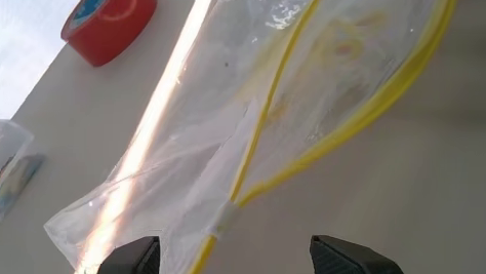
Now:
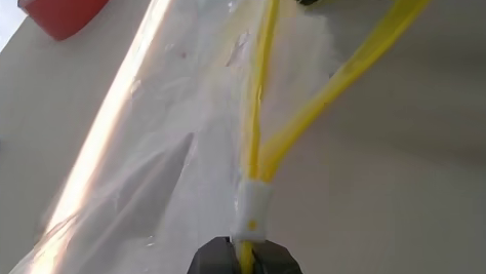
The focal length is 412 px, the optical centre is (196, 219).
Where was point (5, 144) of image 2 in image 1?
[50, 159]
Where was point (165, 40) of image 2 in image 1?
[196, 63]
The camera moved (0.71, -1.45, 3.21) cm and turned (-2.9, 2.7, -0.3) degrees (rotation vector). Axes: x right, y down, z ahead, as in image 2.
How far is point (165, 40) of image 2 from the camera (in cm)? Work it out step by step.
In image 1: (196, 63)
Lens distortion: small
Without the rotation = (196, 63) rotated by (2.9, -2.7, 0.3) degrees = (177, 38)
Shift in x = 177 − 165 = 12 px
Pixels from centre = 177 − 196 = -19 px
Depth = (focal length × move right − pixels from centre × move ahead) / shift = (412 × 0.71 − (-19) × 3.21) / 12 = (292.52 − (-60.99)) / 12 = 353.51 / 12 = 29.5 cm
